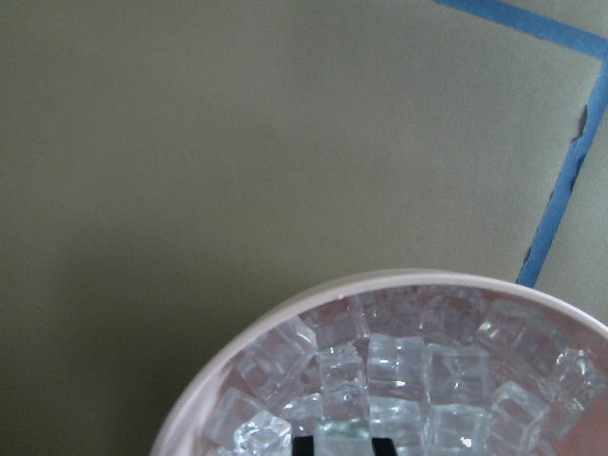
The estimated depth of the ice near (399, 366) from the camera is 19 cm.
Pixel (335, 66) has a depth from the camera of 22 cm.
The straight-line distance between pixel (214, 52) and the ice near (399, 366) is 18 cm.
Measured from the camera, pixel (214, 52) is 22 cm away.
Along the camera's viewing axis, pixel (474, 198) is 23 cm out.
As the crow flies, pixel (415, 365) to pixel (335, 66) is 15 cm.
